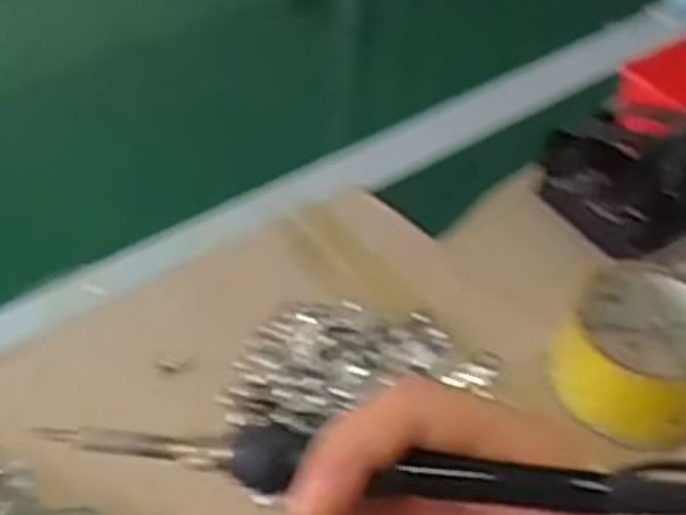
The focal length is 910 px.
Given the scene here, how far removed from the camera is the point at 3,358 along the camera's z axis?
47.8cm

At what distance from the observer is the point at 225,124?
138.6 cm

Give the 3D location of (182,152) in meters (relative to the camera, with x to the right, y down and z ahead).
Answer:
(-0.247, -0.162, 1.405)

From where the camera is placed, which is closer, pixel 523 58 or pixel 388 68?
pixel 523 58

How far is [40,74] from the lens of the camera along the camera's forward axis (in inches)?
51.60

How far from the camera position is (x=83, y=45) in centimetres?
129.7

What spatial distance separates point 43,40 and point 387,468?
1.166 m

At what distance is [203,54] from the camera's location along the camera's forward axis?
1.319 m

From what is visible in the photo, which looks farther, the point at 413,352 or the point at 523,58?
the point at 523,58

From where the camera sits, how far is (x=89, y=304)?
507 millimetres

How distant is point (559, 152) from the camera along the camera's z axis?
0.609 meters

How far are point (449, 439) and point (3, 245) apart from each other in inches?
48.97

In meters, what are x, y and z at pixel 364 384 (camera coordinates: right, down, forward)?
(0.011, 0.064, 0.459)

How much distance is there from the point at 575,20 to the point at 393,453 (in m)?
0.839

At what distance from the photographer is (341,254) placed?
552 mm

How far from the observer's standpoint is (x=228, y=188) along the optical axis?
142.5cm

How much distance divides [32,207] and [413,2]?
648 millimetres

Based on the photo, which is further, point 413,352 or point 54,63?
point 54,63

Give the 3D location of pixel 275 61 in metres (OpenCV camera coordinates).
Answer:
(-0.096, -0.280, 1.318)

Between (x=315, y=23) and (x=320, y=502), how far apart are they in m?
1.081

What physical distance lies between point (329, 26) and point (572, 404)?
2.962 ft

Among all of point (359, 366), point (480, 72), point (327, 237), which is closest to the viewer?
point (359, 366)

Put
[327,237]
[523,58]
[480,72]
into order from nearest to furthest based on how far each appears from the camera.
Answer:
[327,237], [523,58], [480,72]
